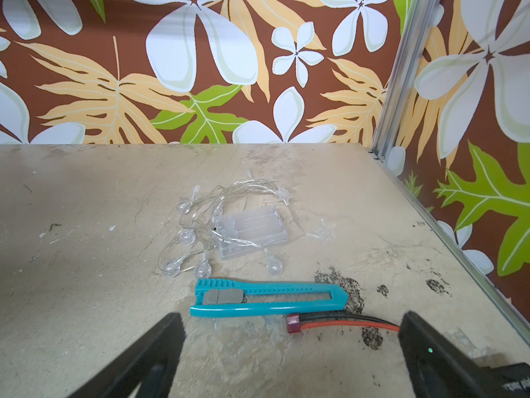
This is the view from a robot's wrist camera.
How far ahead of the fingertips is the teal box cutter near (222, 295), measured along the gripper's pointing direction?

Around 81 millimeters.

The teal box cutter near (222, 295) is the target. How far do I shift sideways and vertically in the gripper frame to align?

Left: 63 millimeters and down: 75 millimeters.

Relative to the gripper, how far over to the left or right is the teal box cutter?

Left: 63 millimeters.

